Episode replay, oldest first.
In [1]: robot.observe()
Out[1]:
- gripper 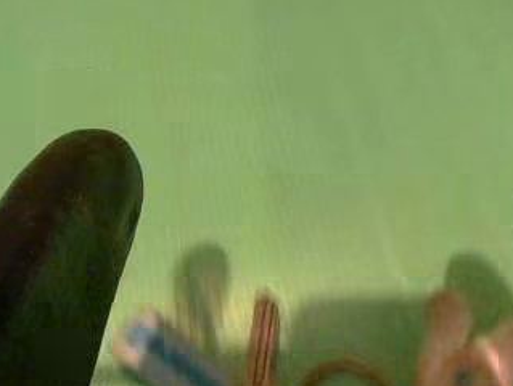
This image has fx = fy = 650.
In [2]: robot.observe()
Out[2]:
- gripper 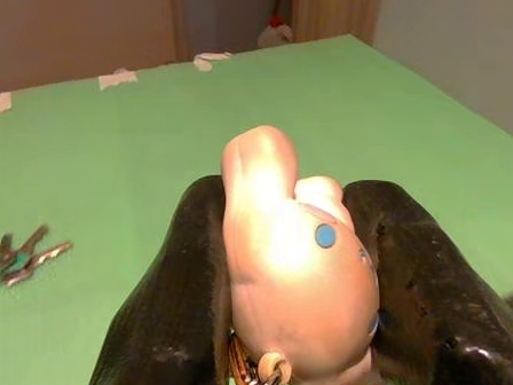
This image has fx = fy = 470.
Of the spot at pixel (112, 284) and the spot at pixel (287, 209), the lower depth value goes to the spot at pixel (287, 209).
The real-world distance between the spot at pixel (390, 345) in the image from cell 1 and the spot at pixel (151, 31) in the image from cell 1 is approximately 5 in.
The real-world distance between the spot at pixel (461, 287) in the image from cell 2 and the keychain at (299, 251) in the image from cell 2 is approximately 1 in.
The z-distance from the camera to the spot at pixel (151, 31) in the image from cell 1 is 9 in.
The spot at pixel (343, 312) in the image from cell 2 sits 3 in from the camera.
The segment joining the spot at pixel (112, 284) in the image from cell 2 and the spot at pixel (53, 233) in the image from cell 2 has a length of 3 in.
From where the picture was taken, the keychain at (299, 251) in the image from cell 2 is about 3 in away.
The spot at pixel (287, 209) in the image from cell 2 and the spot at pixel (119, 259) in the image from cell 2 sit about 11 in from each other.
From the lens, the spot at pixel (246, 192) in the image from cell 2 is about 3 in away.
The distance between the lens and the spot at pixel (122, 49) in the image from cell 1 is 8 in.
